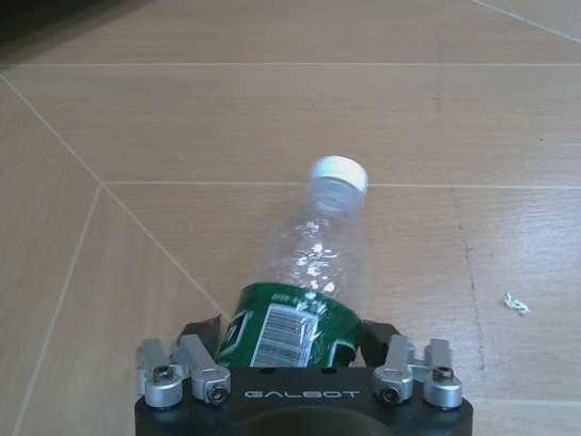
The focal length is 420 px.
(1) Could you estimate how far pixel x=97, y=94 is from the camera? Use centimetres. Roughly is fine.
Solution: roughly 32 cm
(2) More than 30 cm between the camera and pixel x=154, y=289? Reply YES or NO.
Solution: NO
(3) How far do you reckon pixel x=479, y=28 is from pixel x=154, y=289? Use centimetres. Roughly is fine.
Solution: roughly 34 cm
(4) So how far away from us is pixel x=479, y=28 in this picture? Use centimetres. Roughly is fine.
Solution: roughly 37 cm
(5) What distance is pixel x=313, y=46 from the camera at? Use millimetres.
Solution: roughly 358 mm
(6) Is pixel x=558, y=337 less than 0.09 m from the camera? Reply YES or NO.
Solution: NO
